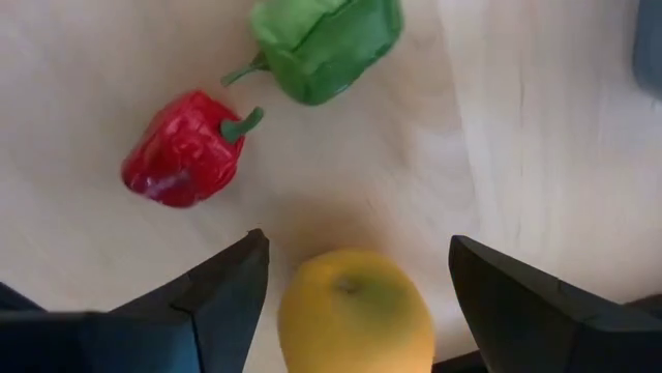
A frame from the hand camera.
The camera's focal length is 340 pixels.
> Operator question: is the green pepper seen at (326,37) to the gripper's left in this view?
yes
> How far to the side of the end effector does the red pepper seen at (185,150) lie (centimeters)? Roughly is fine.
left by 5
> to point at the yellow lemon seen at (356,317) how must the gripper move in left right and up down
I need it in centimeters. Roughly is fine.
left by 0, down by 2
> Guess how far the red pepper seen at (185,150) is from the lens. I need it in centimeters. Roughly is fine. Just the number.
8
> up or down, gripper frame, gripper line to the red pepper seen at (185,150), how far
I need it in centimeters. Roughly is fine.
up by 4
